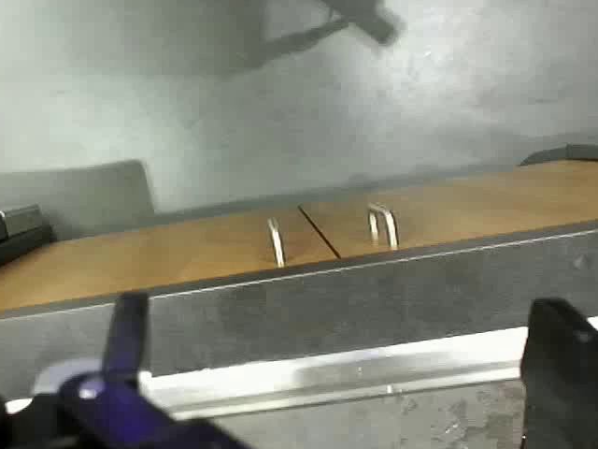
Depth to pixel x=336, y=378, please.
The depth is 465 millimetres.
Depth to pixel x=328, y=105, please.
The depth is 1479 millimetres.
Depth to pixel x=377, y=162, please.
The depth is 1504 millimetres.
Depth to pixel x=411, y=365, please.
The depth is 467 millimetres.
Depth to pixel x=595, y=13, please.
The depth is 1512 millimetres.
